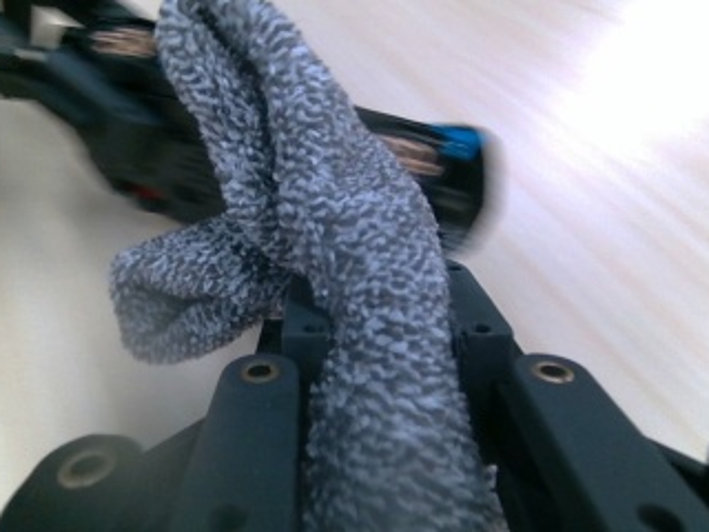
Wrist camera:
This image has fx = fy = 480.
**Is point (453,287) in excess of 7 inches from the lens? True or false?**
False.

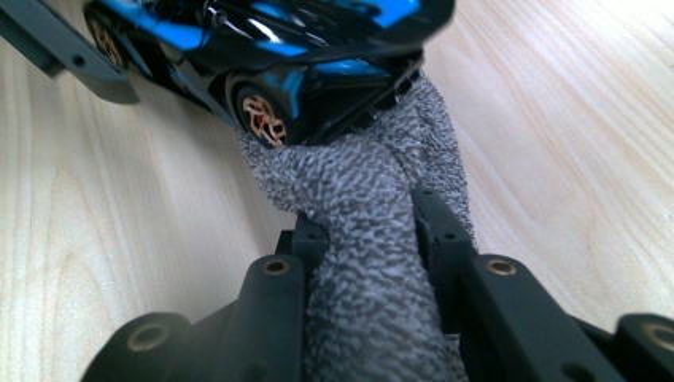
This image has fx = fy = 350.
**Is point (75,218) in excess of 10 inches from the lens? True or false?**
False.

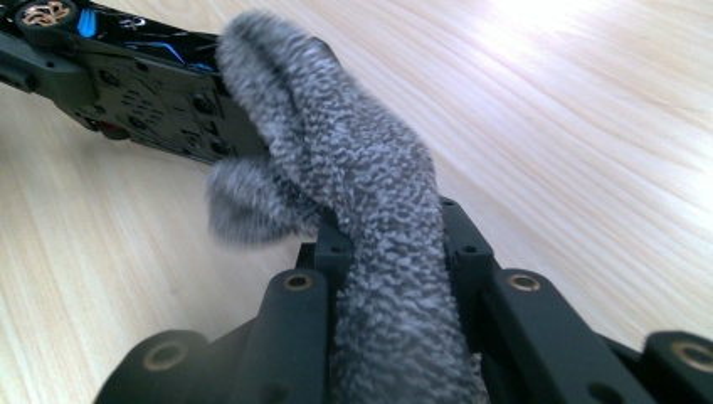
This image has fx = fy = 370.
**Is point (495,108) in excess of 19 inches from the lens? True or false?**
False.

